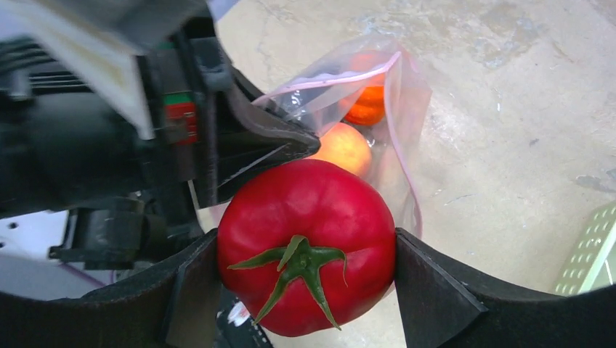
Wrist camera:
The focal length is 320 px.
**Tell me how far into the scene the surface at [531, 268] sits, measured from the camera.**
Roughly 30.7 centimeters.

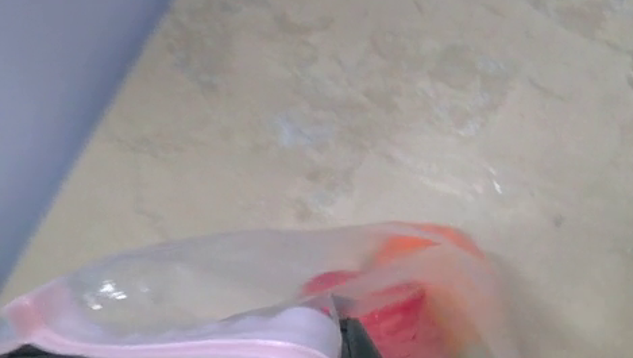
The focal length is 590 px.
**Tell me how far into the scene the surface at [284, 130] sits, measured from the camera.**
Roughly 55.5 centimeters.

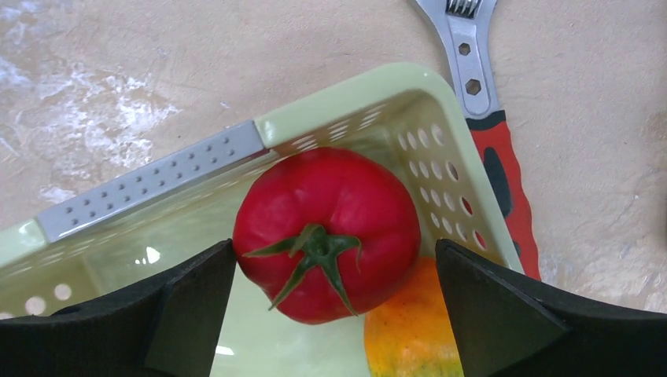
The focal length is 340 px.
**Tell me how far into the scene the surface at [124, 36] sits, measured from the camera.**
Roughly 18.6 centimeters.

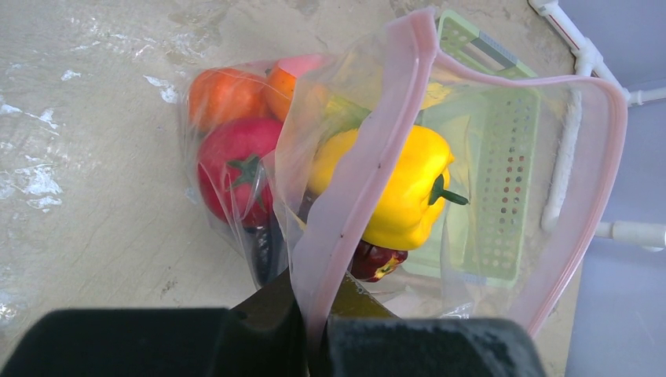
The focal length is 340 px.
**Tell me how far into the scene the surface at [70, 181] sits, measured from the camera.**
Roughly 26.7 centimeters.

